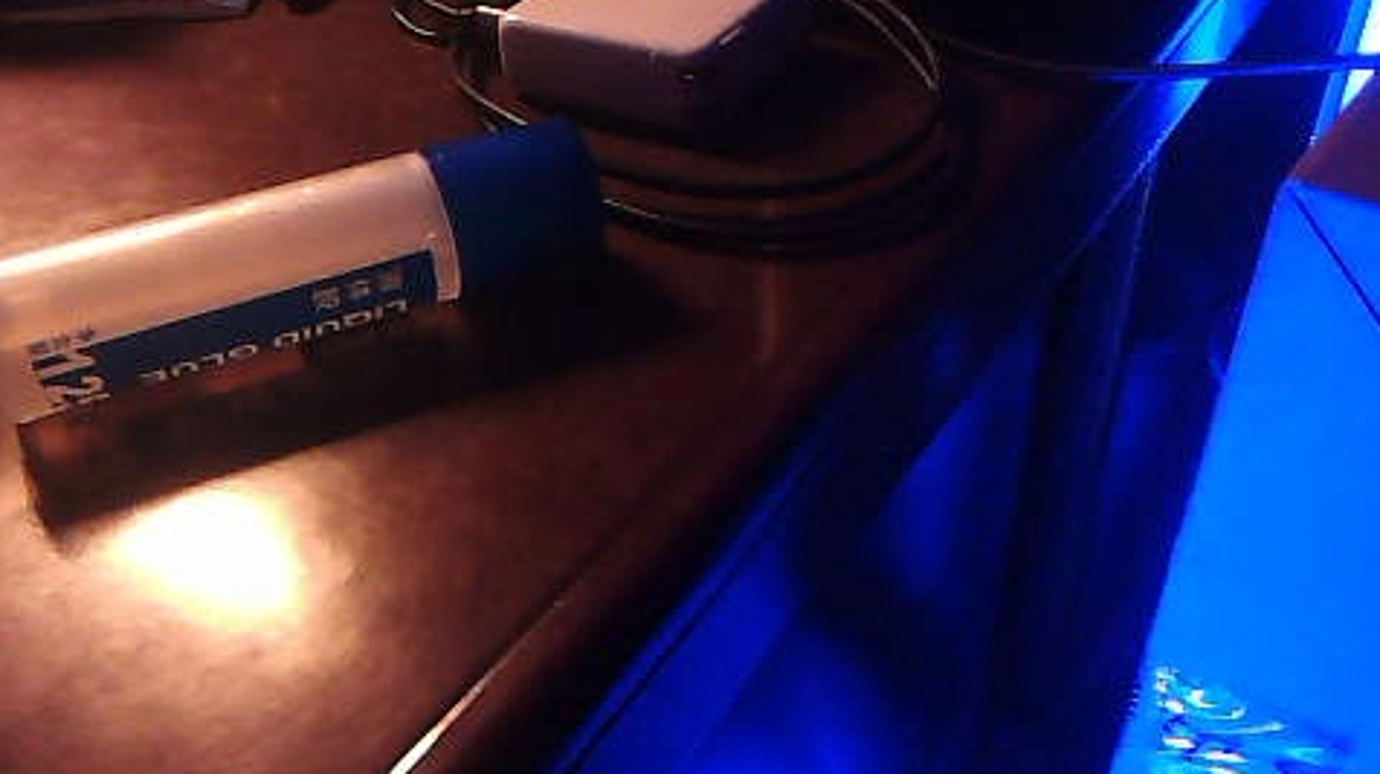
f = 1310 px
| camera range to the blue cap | 0.324m. |
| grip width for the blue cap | 0.039m. |
